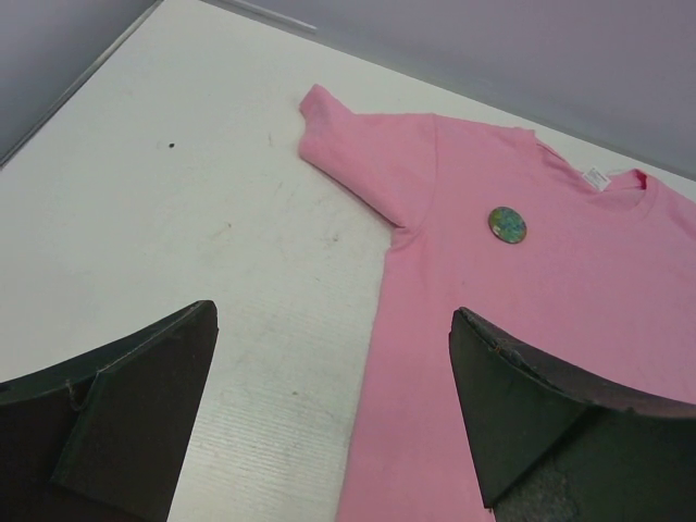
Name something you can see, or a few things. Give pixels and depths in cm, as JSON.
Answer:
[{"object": "pink T-shirt", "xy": [567, 294], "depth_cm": 42.2}, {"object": "white table", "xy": [164, 218], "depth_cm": 36.9}]

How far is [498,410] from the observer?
100 millimetres

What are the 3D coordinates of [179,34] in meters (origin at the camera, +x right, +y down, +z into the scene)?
(-0.195, -0.272, 0.497)

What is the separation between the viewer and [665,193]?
0.535 m

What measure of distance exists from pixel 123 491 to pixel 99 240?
0.998 feet

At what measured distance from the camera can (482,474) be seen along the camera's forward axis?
0.111m

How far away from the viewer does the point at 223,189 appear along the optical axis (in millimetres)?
398

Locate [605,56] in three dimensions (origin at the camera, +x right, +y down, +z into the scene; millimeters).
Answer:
(309, -250, 503)

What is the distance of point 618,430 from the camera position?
0.184 feet

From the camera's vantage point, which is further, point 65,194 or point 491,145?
point 491,145

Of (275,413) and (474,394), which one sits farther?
(275,413)

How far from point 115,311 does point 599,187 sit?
536mm

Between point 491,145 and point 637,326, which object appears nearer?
point 637,326

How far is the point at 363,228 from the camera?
16.14 inches

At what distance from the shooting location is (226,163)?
0.413 m

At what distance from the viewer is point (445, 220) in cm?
43.5

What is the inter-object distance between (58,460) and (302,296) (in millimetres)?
291

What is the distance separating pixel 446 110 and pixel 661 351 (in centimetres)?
35.3
